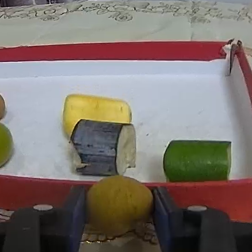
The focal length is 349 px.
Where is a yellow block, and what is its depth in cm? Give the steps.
Location: (96, 111)
Endpoints: (62, 117), (126, 102)
Apparent size = √((126 - 62)² + (117 - 102)²) = 66 px
Real size ≈ 4.8 cm
Distance = focal length · real size / apparent size = 349 · 4.8 / 66 = 25.4 cm
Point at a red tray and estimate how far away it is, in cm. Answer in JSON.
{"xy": [46, 183], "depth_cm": 16.8}
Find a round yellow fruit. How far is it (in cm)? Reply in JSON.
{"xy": [120, 203], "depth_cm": 12.4}
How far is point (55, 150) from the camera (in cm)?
25.1
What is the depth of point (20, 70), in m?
0.356
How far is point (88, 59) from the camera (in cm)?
33.9
